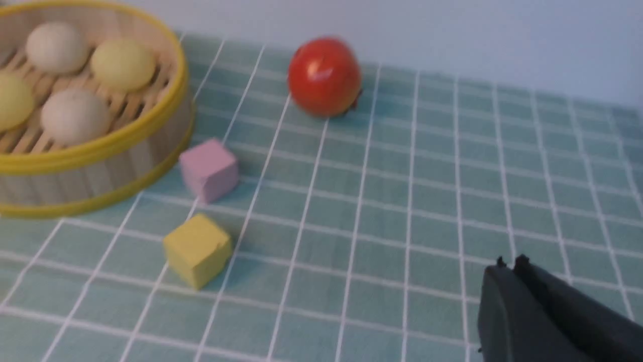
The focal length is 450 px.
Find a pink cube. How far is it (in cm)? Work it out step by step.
Pixel: (208, 162)
Opposite edges: (184, 183), (235, 158)
Apparent span = √((235 − 184)² + (183 − 158)²) = 57 px
Physical span ≈ 5.3 cm
Depth = focal length × physical span / apparent span = 450 × 5.3 / 57 = 41.8 cm
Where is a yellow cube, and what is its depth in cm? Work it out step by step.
Pixel: (197, 243)
Opposite edges: (175, 271), (220, 228)
Apparent span = √((220 − 175)² + (271 − 228)²) = 62 px
Physical span ≈ 4.8 cm
Depth = focal length × physical span / apparent span = 450 × 4.8 / 62 = 34.8 cm
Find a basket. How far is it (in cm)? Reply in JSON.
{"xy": [61, 181], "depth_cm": 35.9}
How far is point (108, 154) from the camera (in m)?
0.363
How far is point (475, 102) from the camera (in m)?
0.554
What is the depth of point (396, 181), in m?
0.457
